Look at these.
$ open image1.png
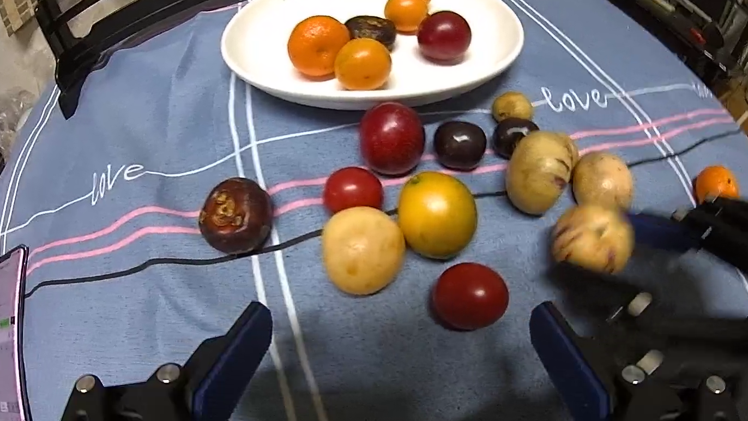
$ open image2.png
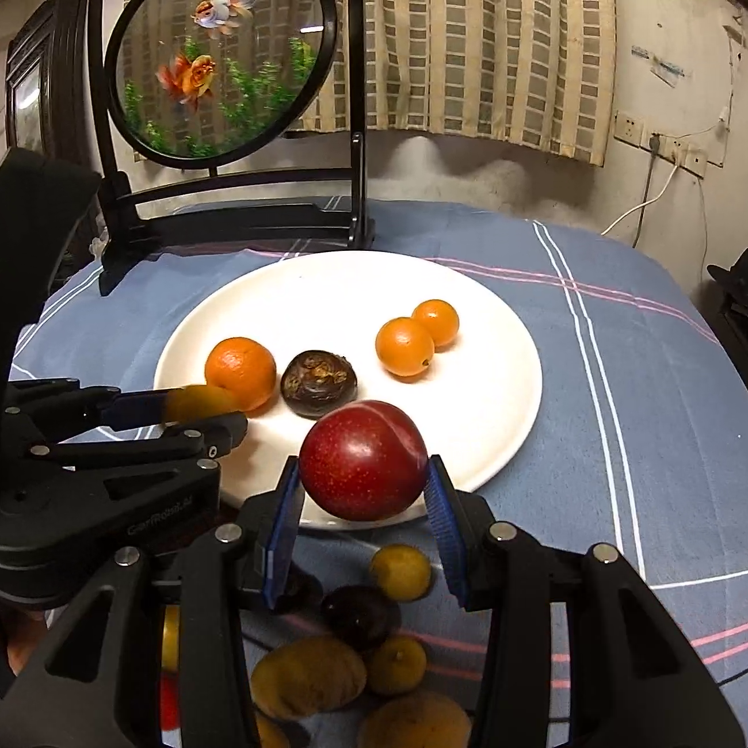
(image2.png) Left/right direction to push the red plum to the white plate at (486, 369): right.
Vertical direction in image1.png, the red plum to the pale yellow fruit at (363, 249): down.
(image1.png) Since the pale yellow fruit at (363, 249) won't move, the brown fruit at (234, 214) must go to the right in the image to meet it.
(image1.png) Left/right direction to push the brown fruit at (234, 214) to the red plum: right.
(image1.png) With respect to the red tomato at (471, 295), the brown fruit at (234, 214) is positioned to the left in the frame.
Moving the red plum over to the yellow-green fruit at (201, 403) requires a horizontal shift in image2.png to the left.
